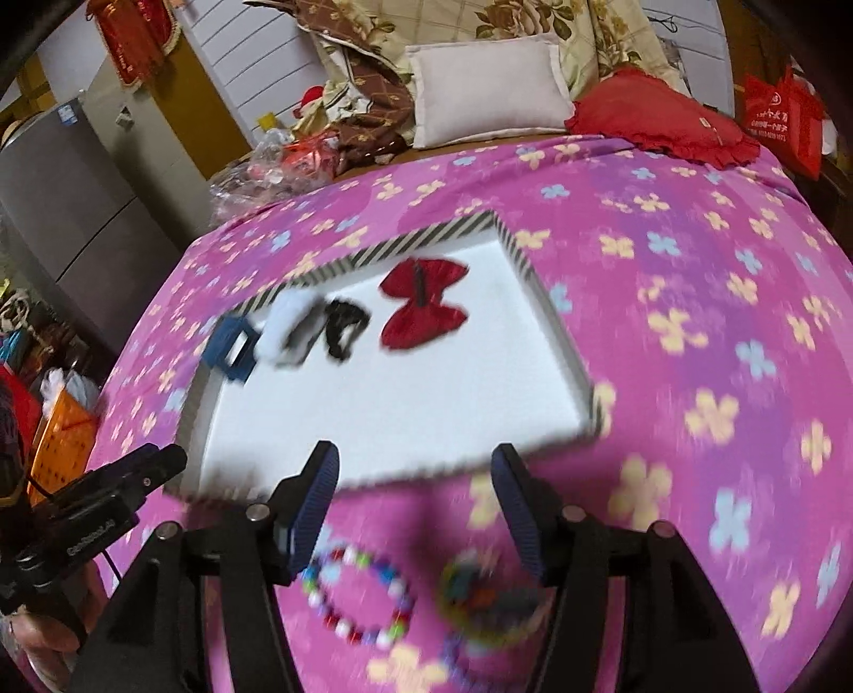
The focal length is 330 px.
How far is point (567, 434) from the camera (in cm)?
17.2
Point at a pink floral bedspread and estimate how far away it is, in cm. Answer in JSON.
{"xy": [667, 249], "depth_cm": 22.1}
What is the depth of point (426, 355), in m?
0.243
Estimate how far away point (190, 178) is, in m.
1.103
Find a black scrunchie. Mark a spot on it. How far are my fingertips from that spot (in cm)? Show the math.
Where the fingertips would meet: pixel (414, 454), depth ≈ 12.9 cm
Black scrunchie: pixel (341, 314), depth ≈ 28.9 cm
Ahead = object depth − fingertip depth = 28.9 − 12.9 = 16.0 cm
Right of the fingertips ≈ -6.4 cm
Down from the fingertips ≈ -8.2 cm
Distance = √(ahead² + right² + down²) = √(16.0² + (-6.4)² + (-8.2)²) = 19.1 cm
